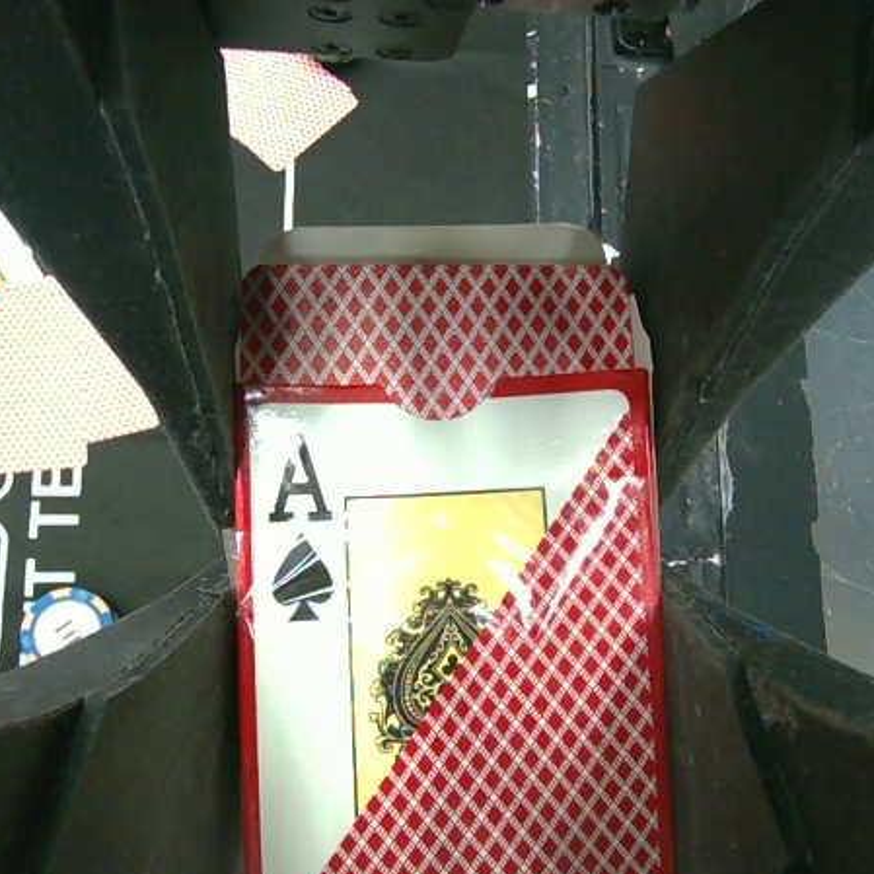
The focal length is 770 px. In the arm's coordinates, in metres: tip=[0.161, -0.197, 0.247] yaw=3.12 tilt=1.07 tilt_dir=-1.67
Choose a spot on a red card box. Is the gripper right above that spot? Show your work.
Red card box: at (575, 734)
Spot straight below the gripper: (453, 566)
Error right in the picture ≈ 0.000 m
Error up in the picture ≈ -0.020 m
Picture right, in the arm's axes = (cos(yaw), sin(yaw)) = (cos(3.12), sin(3.12)) = (-1.000, 0.022)
Picture up, in the arm's axes = (-sin(yaw), cos(yaw)) = (-0.022, -1.000)
Move = error right * picture right + error up * picture up = 0.000 * (-1.000, 0.022) + (-0.020) * (-0.022, -1.000) = (0.000, 0.020) m
Target = tip + move = (0.161, -0.197) + (0.000, 0.020) = (0.161, -0.177) m
Length of the move = sqrt(0.000^2 + 0.020^2) = 0.02000 m
Lined up (within 0.02 m)? 0.02000 >= 0.02, so no
